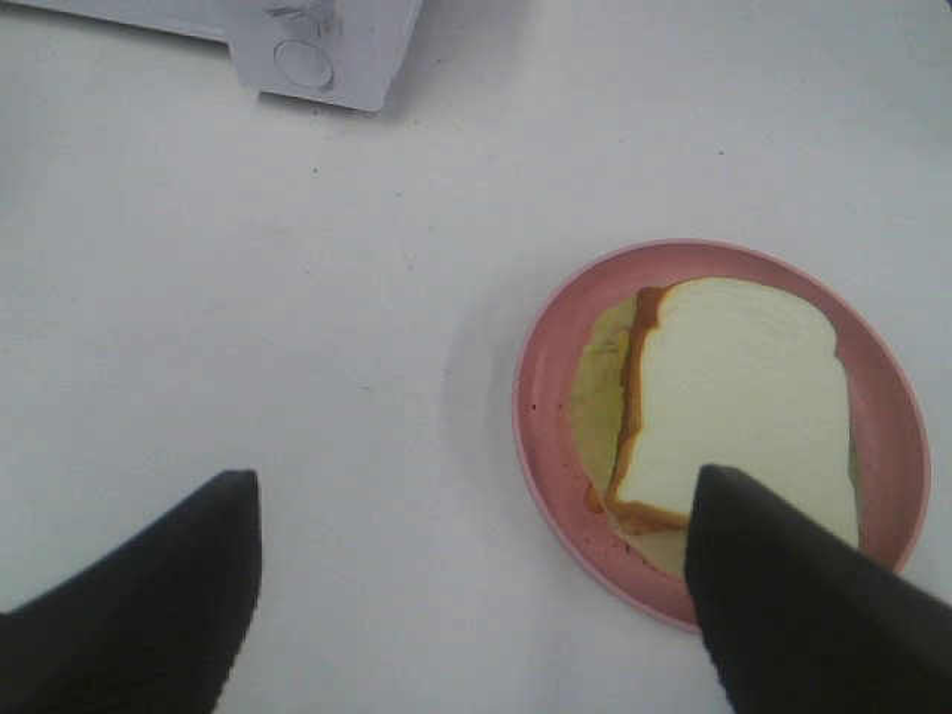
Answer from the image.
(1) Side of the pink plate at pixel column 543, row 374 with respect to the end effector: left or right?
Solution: right
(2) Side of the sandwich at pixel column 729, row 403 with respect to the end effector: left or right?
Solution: right
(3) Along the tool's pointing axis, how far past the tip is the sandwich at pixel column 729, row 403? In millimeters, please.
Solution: roughly 213 mm
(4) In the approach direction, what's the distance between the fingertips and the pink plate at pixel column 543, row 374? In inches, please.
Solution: roughly 10.4 in
